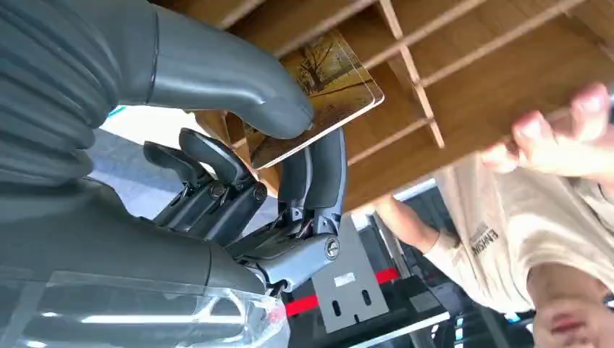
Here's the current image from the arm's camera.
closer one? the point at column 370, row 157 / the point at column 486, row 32 point at column 486, row 32
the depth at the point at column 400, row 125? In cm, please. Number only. 18.2
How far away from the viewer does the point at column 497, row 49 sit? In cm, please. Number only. 19.6
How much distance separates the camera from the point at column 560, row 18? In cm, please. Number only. 18.5
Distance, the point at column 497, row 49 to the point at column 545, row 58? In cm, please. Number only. 2.7
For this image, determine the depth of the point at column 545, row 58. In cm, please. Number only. 18.3
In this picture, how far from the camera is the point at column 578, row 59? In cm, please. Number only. 17.5
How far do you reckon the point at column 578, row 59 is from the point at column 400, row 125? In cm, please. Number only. 10.6
